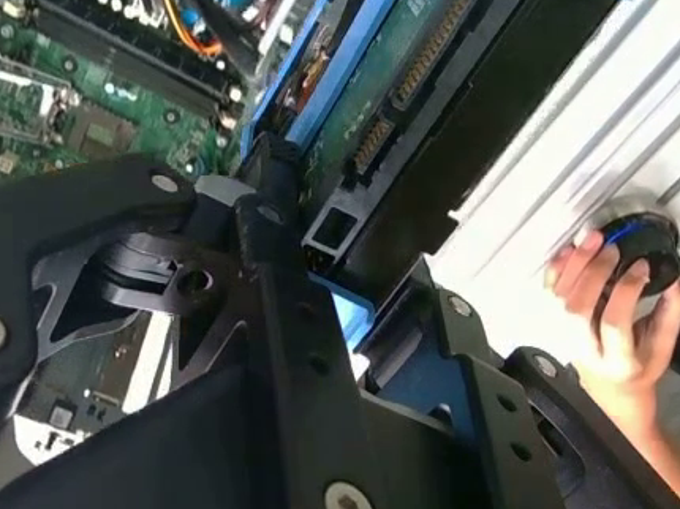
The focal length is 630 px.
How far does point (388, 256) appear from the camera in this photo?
129 millimetres

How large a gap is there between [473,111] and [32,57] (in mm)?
375

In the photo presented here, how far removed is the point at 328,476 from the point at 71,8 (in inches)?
15.34

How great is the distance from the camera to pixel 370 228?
0.126m

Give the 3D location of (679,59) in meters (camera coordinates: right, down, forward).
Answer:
(0.227, -0.132, 0.434)

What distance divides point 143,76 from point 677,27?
0.352 m

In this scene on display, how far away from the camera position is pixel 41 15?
0.376 meters

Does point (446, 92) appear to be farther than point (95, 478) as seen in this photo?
Yes

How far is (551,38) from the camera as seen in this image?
0.109m

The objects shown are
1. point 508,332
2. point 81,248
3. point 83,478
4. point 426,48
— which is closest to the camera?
point 83,478

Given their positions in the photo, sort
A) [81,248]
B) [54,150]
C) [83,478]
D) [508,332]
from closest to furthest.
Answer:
[83,478]
[81,248]
[54,150]
[508,332]

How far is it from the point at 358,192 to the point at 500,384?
0.145 feet

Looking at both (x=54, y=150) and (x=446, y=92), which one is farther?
(x=54, y=150)

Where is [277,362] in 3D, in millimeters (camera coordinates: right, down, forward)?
(-8, 13, 78)

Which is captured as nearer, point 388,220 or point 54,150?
point 388,220

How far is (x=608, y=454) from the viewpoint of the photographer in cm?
10.4

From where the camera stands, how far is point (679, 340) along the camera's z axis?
82.1 centimetres

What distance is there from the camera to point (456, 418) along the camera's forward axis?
97 millimetres

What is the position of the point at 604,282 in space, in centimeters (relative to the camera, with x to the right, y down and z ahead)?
(19.1, 2.0, 47.1)

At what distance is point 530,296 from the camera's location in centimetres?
55.1

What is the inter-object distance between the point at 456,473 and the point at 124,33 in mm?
371

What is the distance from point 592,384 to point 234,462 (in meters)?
0.541

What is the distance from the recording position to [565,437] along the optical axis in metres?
0.111
